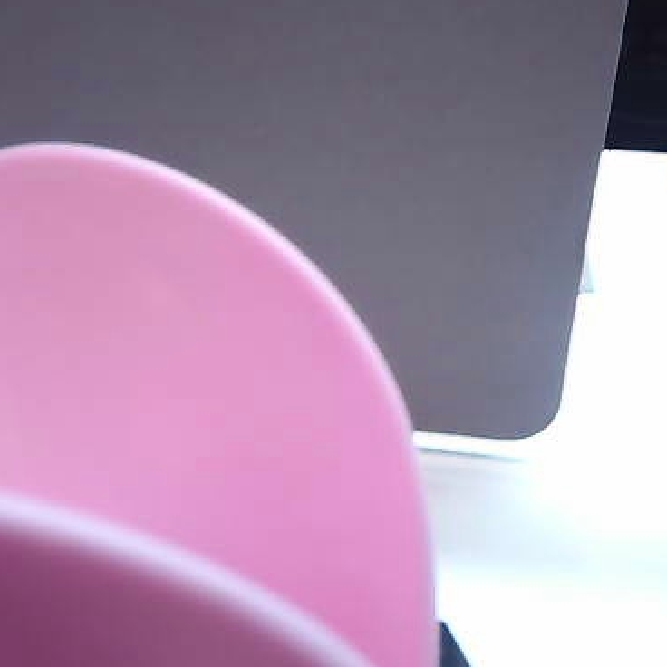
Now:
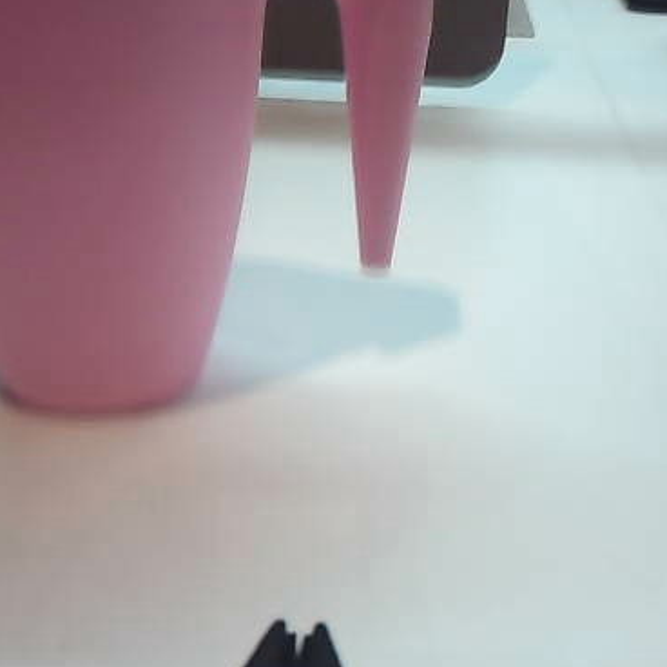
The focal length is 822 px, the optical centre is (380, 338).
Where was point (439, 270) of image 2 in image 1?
out of view
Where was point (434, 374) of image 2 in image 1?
out of view
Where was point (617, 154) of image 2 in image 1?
out of view
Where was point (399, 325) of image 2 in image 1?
out of view
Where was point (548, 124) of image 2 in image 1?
[623, 506]
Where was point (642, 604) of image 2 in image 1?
out of view
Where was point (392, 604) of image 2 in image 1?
out of view
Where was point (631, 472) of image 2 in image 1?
out of view
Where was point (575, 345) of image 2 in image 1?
out of view
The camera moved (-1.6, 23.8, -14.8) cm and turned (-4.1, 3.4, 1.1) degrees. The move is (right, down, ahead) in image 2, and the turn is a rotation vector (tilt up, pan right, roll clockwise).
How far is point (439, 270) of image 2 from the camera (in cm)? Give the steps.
In image 1: out of view, so can't triangulate
Depth by eye ≈ 45.9 cm
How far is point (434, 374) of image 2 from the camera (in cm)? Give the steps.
In image 1: out of view, so can't triangulate
Depth by eye ≈ 37.4 cm
